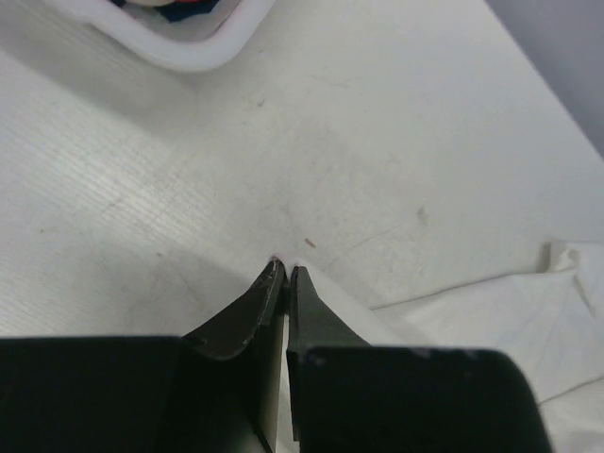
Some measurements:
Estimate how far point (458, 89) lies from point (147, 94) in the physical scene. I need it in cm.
31.7
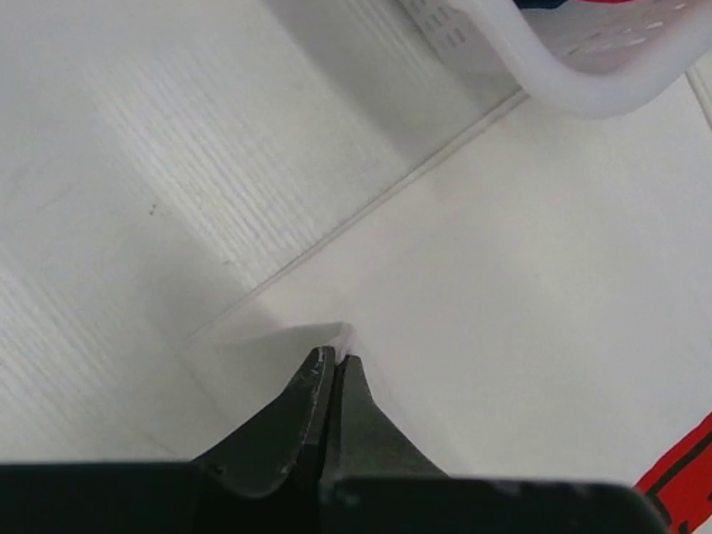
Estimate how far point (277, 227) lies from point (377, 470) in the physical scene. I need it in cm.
19.4
